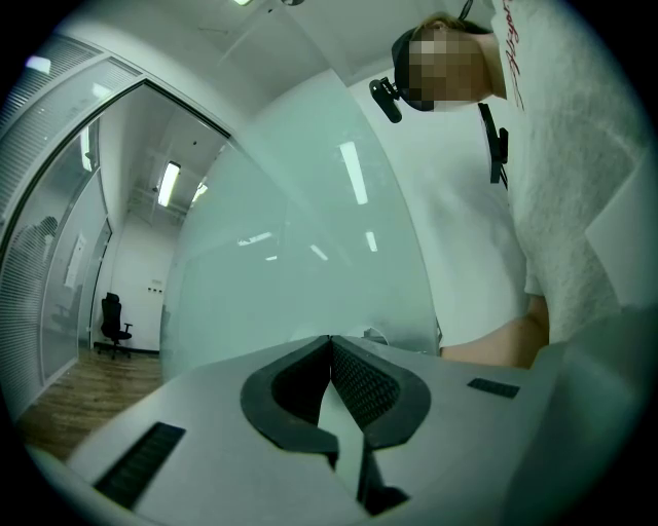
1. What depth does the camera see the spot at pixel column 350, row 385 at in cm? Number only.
8.0
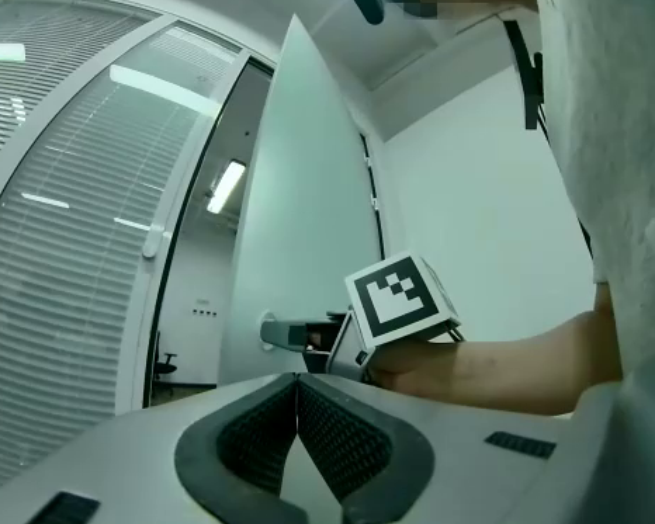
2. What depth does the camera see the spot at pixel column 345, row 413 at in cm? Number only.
6.9
